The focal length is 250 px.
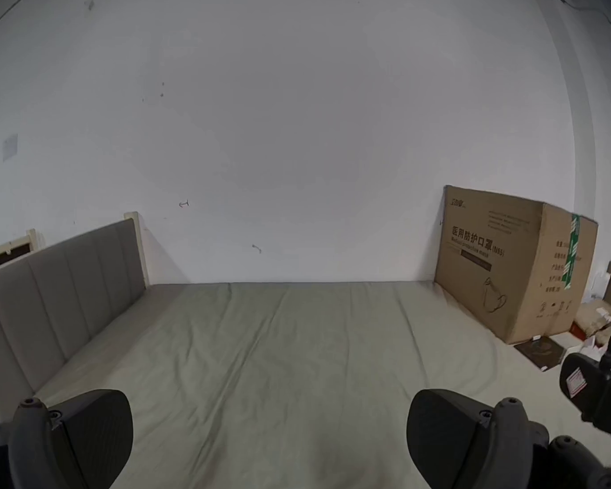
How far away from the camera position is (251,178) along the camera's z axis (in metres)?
1.066

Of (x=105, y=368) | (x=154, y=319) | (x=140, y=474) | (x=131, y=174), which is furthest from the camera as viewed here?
(x=131, y=174)

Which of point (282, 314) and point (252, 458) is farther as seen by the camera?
point (282, 314)

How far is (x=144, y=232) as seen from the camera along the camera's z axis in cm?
106.8

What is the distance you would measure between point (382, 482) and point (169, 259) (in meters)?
1.202

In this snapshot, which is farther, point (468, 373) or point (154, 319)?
point (154, 319)

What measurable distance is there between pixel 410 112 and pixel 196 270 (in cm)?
126.7

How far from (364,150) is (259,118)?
47.6 cm

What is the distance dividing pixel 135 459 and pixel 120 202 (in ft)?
3.754

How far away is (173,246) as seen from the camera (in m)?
1.100

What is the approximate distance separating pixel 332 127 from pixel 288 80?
283 mm

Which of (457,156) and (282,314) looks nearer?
(282,314)

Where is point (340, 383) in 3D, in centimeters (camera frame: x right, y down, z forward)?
(9.3, 33.0, 54.5)

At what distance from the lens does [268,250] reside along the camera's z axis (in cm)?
114.6

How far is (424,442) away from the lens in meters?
0.066

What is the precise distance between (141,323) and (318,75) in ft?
4.070

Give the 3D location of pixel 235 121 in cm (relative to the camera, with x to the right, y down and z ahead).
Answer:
(-28.3, -54.4, 99.6)

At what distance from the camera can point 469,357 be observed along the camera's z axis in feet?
2.040

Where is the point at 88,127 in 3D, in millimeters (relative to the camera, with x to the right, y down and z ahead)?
(-1078, -659, 893)

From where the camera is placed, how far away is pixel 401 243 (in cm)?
119.5

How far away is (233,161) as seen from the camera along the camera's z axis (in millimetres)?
1039

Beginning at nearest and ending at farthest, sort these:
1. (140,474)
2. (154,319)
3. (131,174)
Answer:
(140,474) → (154,319) → (131,174)

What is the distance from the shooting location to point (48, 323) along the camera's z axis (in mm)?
436
